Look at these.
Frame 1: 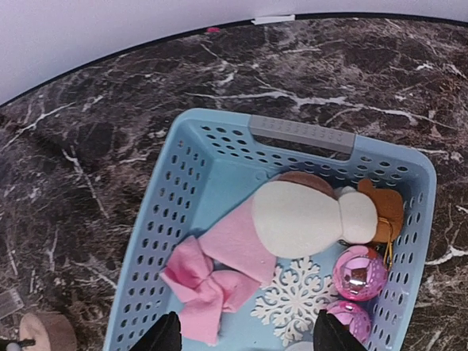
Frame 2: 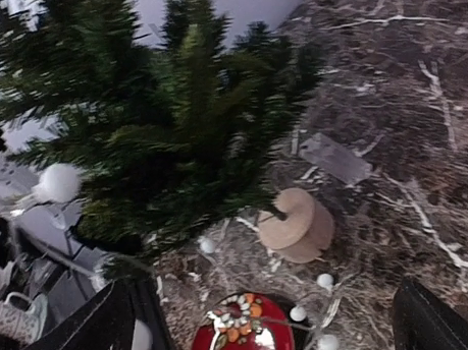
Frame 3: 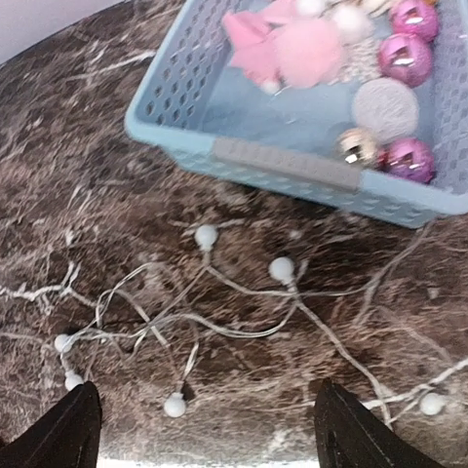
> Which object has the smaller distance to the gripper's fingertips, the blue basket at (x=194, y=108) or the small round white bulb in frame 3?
The small round white bulb.
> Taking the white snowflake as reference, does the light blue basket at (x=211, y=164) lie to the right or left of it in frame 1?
Left.
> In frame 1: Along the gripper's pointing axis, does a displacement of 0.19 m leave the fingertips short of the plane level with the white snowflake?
No.
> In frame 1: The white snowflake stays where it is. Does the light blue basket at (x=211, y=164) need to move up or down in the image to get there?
Down.
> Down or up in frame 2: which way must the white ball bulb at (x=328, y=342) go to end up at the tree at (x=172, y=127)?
Up.
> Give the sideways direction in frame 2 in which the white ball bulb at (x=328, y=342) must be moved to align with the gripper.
Left.
